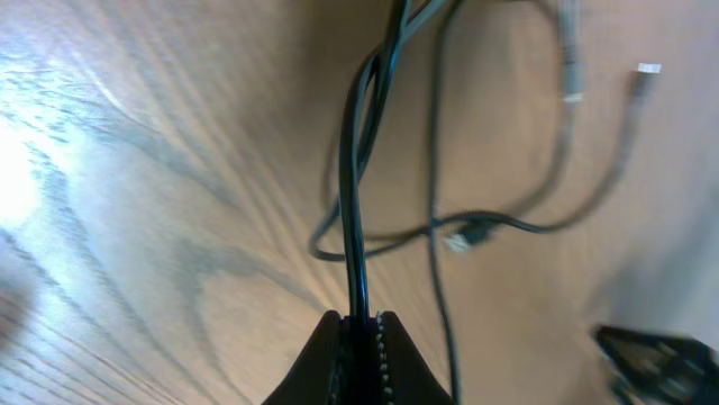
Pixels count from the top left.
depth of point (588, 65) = 0.26 m
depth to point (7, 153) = 0.14 m
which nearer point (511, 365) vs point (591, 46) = Point (591, 46)
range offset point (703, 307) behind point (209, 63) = 0.39 m
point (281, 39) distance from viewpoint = 0.17 m
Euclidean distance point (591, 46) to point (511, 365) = 0.29 m
